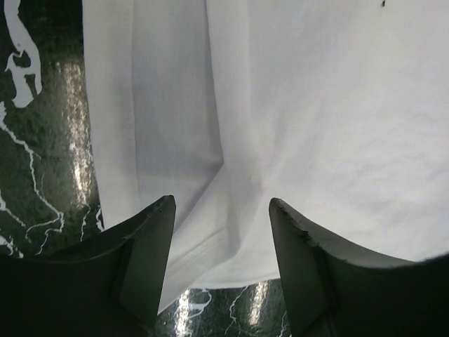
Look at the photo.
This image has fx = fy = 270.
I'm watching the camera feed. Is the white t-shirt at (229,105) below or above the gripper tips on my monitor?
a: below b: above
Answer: b
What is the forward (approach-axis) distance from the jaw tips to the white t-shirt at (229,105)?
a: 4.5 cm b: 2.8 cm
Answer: a
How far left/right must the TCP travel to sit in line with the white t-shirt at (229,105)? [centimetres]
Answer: Right by 0.4 cm.
